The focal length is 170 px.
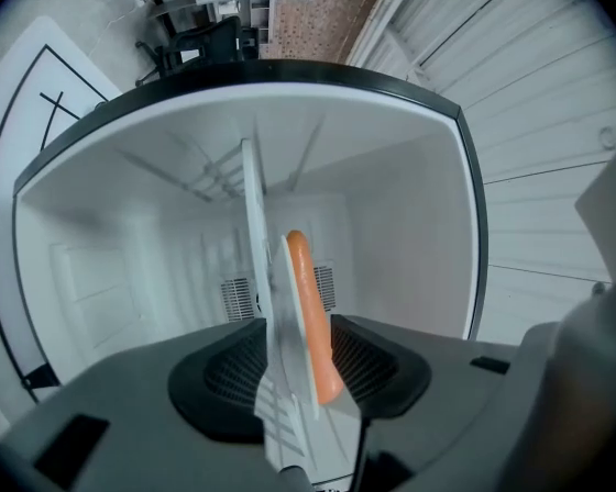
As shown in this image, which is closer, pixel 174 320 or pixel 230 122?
pixel 230 122

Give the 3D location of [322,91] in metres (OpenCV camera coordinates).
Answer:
(0.009, -0.082, 0.068)

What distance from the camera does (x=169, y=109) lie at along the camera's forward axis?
0.177 feet

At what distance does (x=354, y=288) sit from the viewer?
28.7 centimetres

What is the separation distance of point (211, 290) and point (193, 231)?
10.6cm

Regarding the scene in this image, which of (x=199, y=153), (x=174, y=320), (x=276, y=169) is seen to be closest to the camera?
(x=199, y=153)

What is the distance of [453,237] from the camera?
0.355 ft

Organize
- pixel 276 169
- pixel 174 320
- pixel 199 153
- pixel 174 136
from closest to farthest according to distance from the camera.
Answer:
pixel 174 136
pixel 199 153
pixel 276 169
pixel 174 320

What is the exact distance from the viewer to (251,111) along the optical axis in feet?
0.238

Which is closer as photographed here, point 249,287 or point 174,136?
point 174,136

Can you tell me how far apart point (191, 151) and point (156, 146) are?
0.033m

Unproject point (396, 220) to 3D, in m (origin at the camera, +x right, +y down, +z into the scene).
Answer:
(0.096, -0.027, 0.167)

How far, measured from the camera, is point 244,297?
0.869 ft

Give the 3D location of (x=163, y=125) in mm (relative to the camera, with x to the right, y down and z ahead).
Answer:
(-82, -68, 61)

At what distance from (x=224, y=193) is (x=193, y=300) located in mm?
195

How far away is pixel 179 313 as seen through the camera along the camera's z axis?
9.63 inches

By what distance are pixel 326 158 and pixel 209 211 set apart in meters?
0.206

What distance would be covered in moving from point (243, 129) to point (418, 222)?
0.162 m

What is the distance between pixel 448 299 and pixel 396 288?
67 mm

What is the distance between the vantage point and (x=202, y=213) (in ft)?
0.792

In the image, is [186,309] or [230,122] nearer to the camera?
[230,122]

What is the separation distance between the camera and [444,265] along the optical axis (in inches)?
4.67

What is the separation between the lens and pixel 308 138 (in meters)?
0.109
